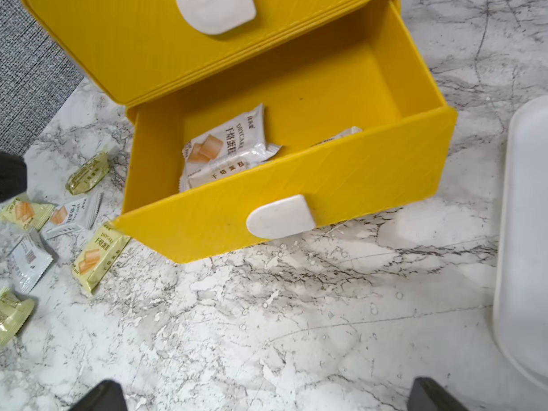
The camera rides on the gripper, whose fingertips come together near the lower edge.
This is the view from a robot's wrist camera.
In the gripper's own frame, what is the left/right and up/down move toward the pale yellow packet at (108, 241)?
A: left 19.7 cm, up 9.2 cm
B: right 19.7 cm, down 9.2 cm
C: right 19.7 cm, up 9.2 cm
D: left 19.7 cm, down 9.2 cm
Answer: D: left 19.7 cm, down 9.2 cm
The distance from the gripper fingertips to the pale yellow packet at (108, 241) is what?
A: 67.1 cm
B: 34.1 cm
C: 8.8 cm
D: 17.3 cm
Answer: B: 34.1 cm
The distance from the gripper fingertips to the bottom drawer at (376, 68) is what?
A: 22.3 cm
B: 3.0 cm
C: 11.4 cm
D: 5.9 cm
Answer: A: 22.3 cm
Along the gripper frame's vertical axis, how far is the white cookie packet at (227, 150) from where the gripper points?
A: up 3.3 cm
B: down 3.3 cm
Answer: A: up 3.3 cm
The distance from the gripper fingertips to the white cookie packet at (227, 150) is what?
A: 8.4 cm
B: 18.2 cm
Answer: B: 18.2 cm
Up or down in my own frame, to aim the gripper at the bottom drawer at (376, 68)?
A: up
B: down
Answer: A: up
